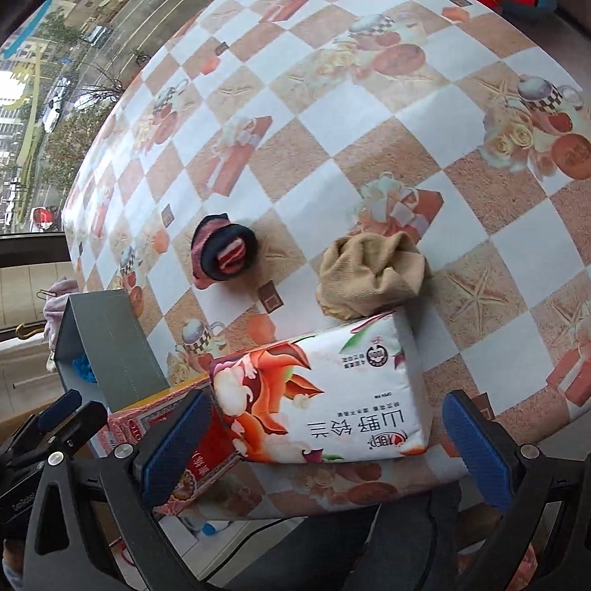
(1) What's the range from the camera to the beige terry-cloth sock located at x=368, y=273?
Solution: Around 164 mm.
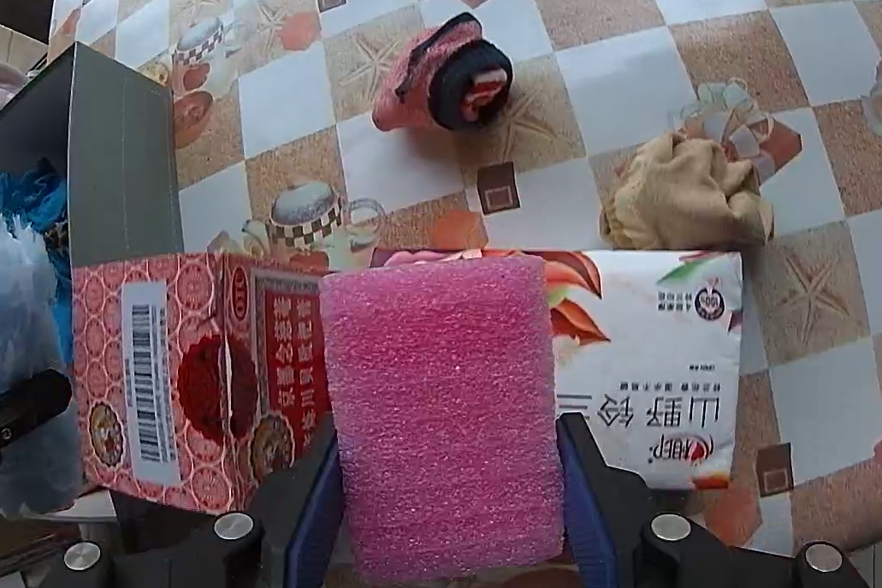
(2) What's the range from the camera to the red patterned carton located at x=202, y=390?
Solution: Around 135 mm.
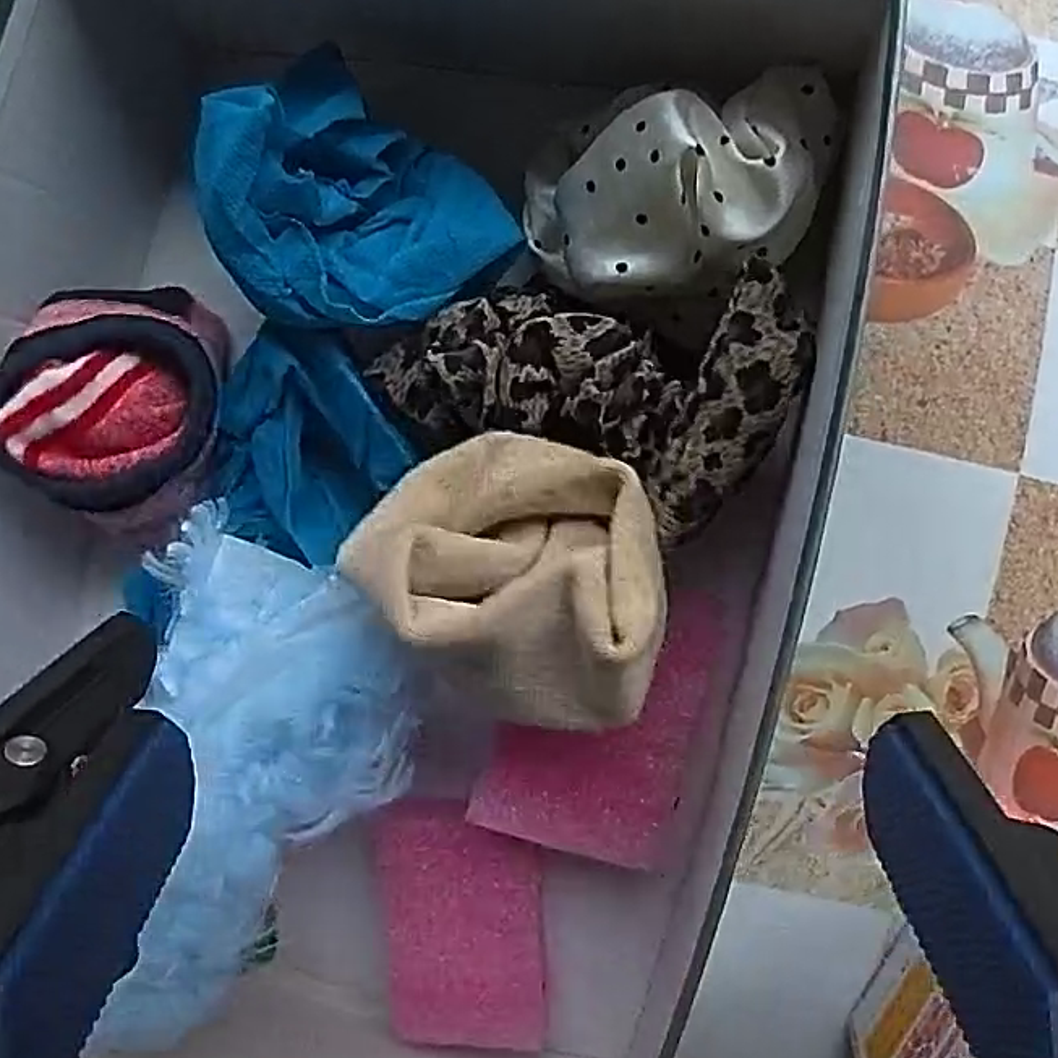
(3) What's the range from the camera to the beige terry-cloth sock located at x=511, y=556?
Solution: Around 184 mm.
